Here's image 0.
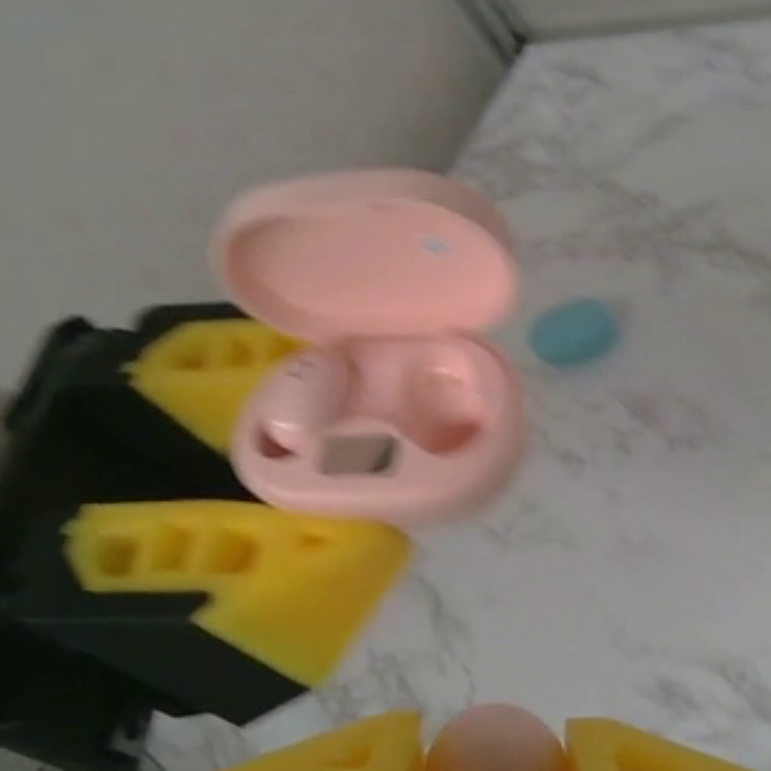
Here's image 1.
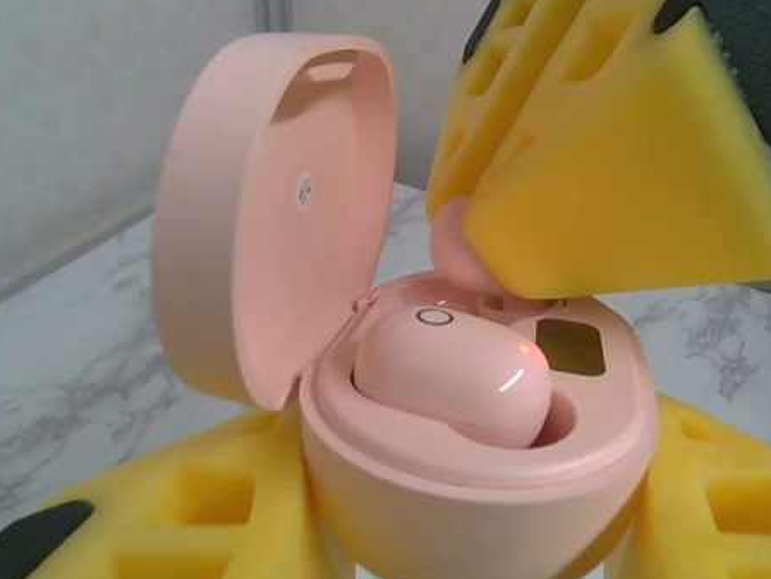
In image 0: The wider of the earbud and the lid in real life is the lid.
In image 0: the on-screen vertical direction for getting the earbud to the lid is up
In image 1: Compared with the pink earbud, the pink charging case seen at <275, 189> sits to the left in the photo.
